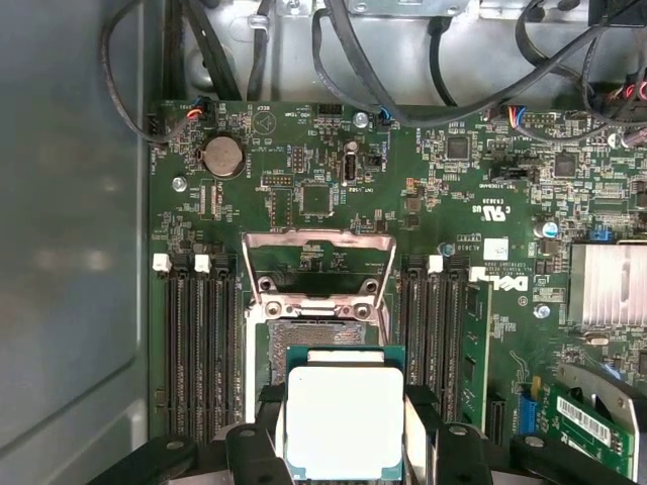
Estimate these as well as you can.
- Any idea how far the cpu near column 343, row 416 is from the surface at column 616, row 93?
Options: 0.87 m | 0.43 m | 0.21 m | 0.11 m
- 0.21 m
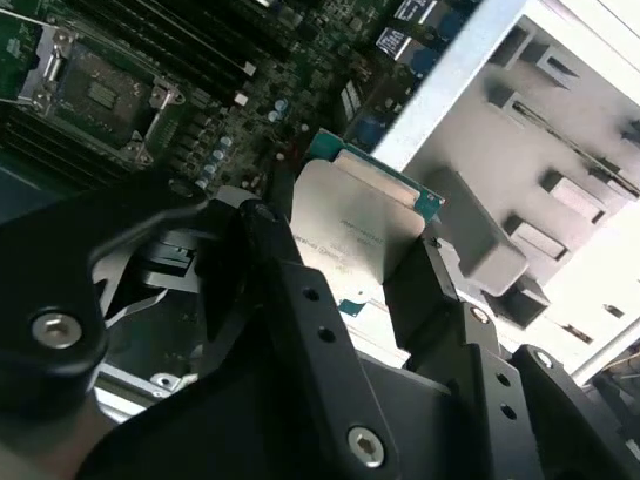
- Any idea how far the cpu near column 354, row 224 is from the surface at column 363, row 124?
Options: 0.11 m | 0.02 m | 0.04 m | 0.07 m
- 0.11 m
